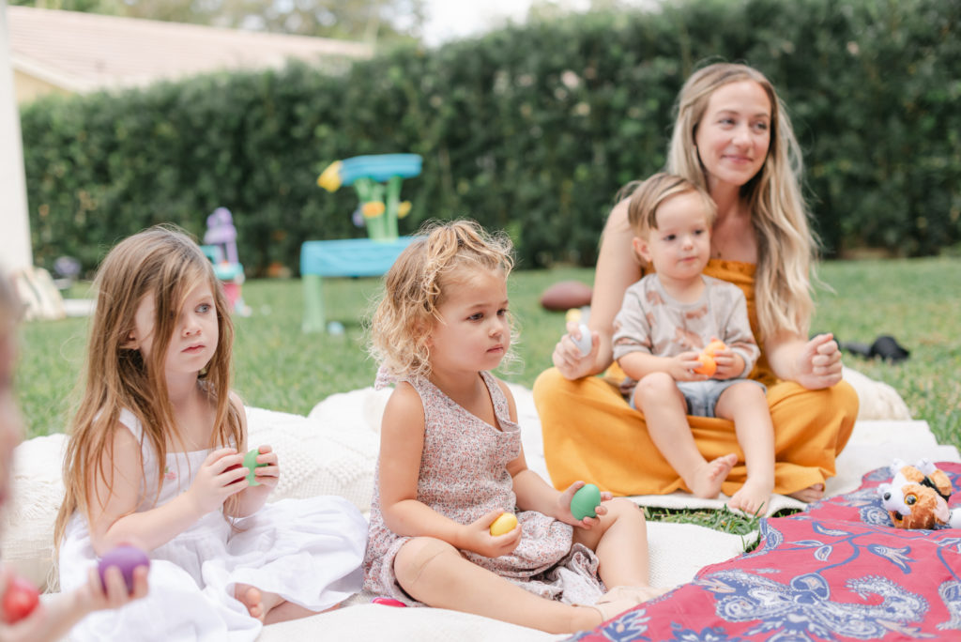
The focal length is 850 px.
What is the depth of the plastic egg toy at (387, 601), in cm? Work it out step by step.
Edge pixels: (371, 600), (406, 605)
Real size ≈ 8.7 cm
Size in the image = √((406 - 371)² + (605 - 600)²) = 35 px
Depth = focal length · real size / size in the image = 850 · 8.7 / 35 = 211.3 cm
